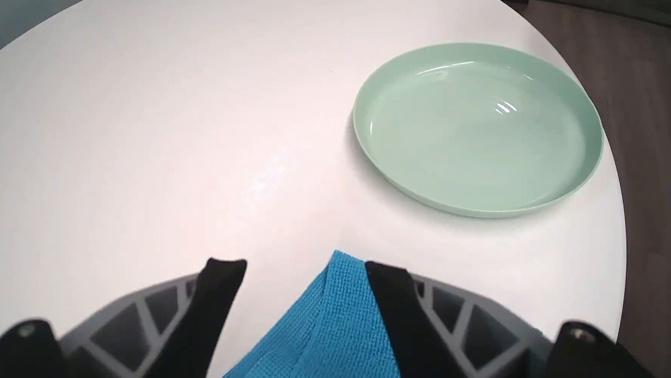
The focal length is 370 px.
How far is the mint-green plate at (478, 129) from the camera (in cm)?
27.6
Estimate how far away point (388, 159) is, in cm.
28.3
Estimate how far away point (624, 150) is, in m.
1.115
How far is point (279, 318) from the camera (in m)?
0.215
